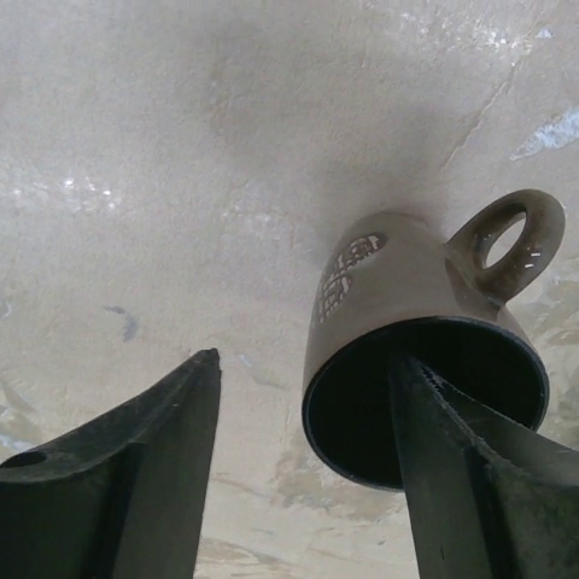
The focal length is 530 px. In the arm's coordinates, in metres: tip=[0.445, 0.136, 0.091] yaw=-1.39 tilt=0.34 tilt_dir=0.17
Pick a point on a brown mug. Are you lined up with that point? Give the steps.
Brown mug: at (391, 302)
Where the gripper would land: (302, 389)
Error right in the picture: about 0.022 m
Error up in the picture: about 0.028 m
Picture right, in the arm's axes = (cos(yaw), sin(yaw)) = (cos(-1.39), sin(-1.39)) = (0.180, -0.984)
Picture up, in the arm's axes = (-sin(yaw), cos(yaw)) = (0.984, 0.180)
Move = error right * picture right + error up * picture up = 0.022 * (0.180, -0.984) + 0.028 * (0.984, 0.180) = (0.032, -0.017) m
Goal = tip + move = (0.445, 0.136) + (0.032, -0.017) = (0.477, 0.119) m
Length of the move = sqrt(0.032^2 + (-0.017)^2) = 0.036 m
Lined up (within 0.02 m)? 0.036 >= 0.02, so no
